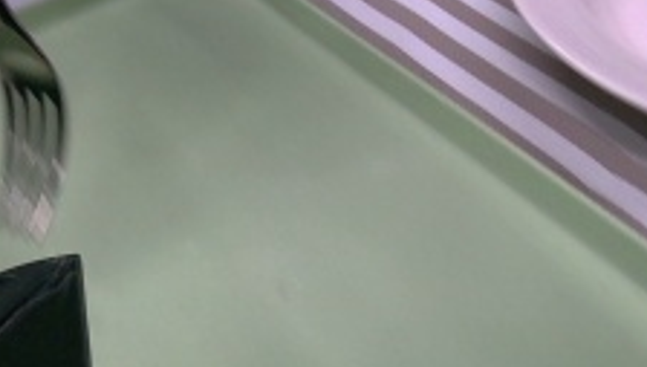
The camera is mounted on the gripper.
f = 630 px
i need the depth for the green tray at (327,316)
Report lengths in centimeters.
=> Maybe 18.9 centimeters.
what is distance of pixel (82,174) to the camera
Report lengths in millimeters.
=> Looks like 243 millimeters.
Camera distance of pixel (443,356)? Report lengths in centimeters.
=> Approximately 17.6 centimeters.
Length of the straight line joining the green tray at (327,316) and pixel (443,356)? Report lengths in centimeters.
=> ~3.6 centimeters
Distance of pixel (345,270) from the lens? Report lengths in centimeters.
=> Close to 20.0 centimeters.
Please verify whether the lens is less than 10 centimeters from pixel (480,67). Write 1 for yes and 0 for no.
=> 0
